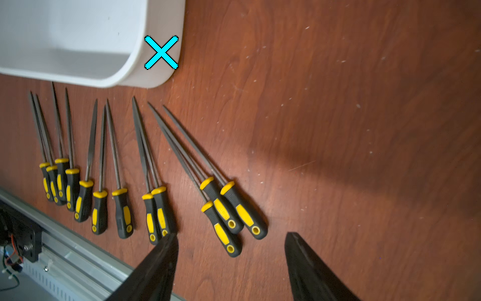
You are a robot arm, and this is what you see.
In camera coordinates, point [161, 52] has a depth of 15.3 cm.
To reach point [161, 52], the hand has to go left.
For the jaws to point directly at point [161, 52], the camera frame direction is up.
